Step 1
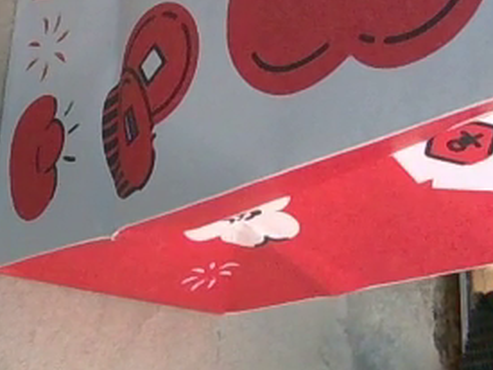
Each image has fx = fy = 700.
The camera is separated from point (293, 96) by 15.0 centimeters.
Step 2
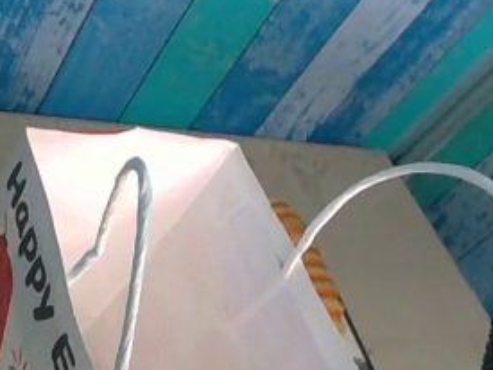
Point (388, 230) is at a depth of 87.9 centimeters.
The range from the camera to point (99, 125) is 71.1 centimeters.
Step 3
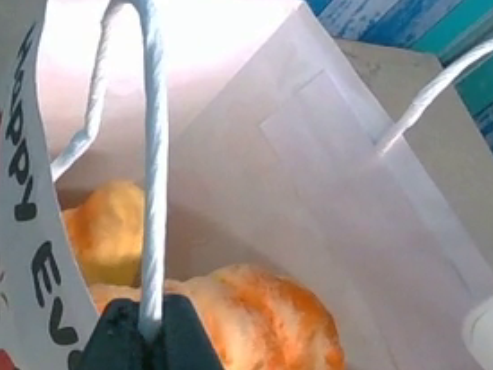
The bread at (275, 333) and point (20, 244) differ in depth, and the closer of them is point (20, 244).
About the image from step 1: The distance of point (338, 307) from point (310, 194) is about 16.0 centimeters.
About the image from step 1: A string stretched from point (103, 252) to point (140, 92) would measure 4.7 centimeters.
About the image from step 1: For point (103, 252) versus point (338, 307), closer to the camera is point (103, 252).
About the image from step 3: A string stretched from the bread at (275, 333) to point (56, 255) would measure 11.2 centimeters.
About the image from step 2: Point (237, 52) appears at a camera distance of 73.7 centimeters.
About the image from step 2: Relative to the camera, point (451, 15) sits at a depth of 83.1 centimeters.
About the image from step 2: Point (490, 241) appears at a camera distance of 95.7 centimeters.
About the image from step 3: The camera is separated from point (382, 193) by 28.1 centimeters.
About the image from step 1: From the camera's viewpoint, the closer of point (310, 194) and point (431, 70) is point (431, 70).
